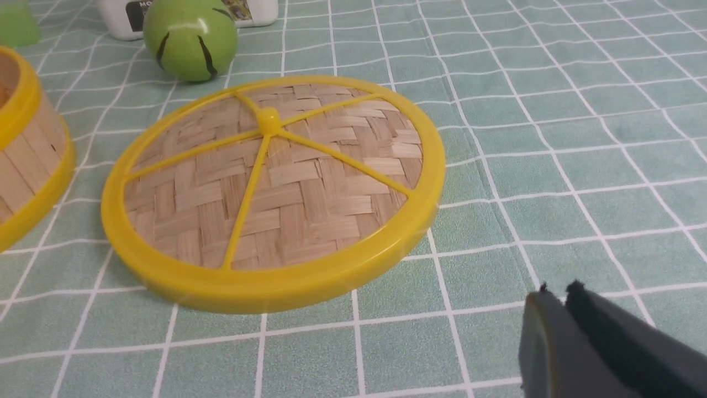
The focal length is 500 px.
<question>Is it the case that point [409, 66] is closer to the camera than point [303, 189]? (Y/N)</question>
<answer>N</answer>
<question>What's the z-distance of point [671, 276] from the camera? Tell me briefly.</question>
<answer>Maybe 10.4 inches.</answer>
<question>In this photo, does point [501, 300] lie less than 20 inches from the point the shot was taken from? (Y/N)</question>
<answer>Y</answer>
